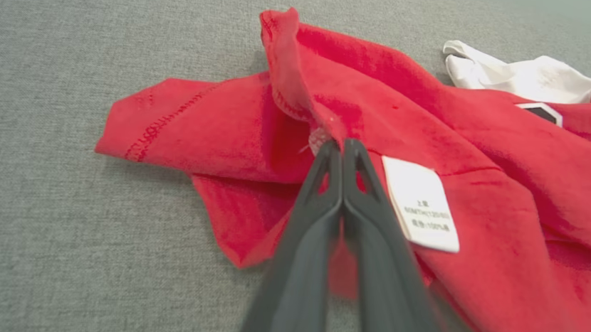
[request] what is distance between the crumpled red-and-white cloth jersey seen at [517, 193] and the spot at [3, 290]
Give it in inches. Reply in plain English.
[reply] The segment joining the crumpled red-and-white cloth jersey seen at [517, 193] and the spot at [3, 290] has a length of 7.9 inches.
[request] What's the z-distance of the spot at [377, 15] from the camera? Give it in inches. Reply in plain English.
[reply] The spot at [377, 15] has a depth from the camera of 10.8 inches.
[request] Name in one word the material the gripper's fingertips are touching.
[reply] Fabric
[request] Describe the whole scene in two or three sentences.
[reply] A crumpled red garment with a white printed tag lies on a grey, fabric-like surface, with some white cloth at the upper right. The dark fingers of a gripper reach in from the bottom of the view and meet at a raised fold of the red cloth.
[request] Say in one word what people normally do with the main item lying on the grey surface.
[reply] Wear
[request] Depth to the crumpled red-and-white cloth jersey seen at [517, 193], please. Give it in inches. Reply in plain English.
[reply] The camera sees the crumpled red-and-white cloth jersey seen at [517, 193] at a depth of 5.3 inches.
